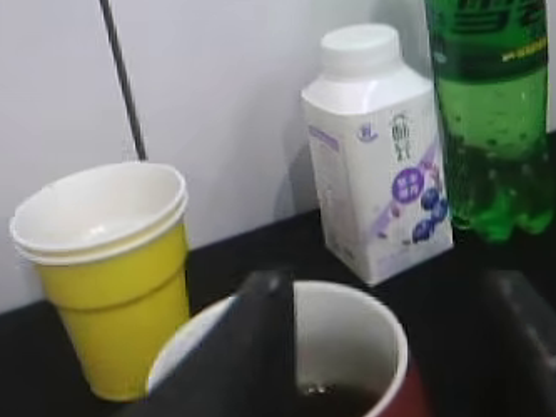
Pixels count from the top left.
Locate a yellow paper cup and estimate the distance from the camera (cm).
column 109, row 274, 33.5 cm

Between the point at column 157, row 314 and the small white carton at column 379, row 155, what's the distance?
Measured point to point, the point at column 157, row 314 and the small white carton at column 379, row 155 are 12.2 cm apart.

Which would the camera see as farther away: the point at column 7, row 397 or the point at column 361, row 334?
In this photo, of the point at column 7, row 397 and the point at column 361, row 334, the more distant one is the point at column 7, row 397.

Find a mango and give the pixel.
I don't see the mango anywhere in the frame.

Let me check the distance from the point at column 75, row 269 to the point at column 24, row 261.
The segment joining the point at column 75, row 269 and the point at column 24, row 261 has a length of 11.5 cm.

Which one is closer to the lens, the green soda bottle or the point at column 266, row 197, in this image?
Of the green soda bottle and the point at column 266, row 197, the one in front from the camera's view is the green soda bottle.

